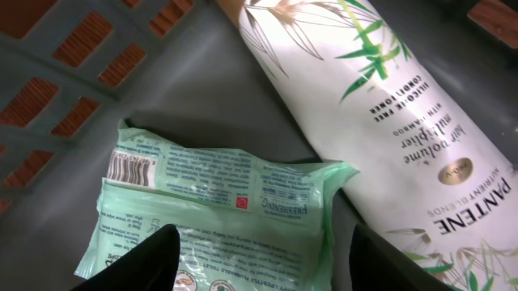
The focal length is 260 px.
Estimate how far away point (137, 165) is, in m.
0.13
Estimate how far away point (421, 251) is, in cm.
10.0
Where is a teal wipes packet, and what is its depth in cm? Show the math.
Location: (245, 204)
Edges: (98, 199), (331, 241)
Span in the image = sqrt((331 - 98)^2 + (241 - 199)^2) = 237 px
True span ≈ 11.5 cm
Distance = focal length * true span / span in the image = 260 * 11.5 / 237 = 12.6 cm
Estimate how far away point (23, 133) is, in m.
0.12
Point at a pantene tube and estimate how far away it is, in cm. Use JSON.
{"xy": [432, 193], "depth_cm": 9.5}
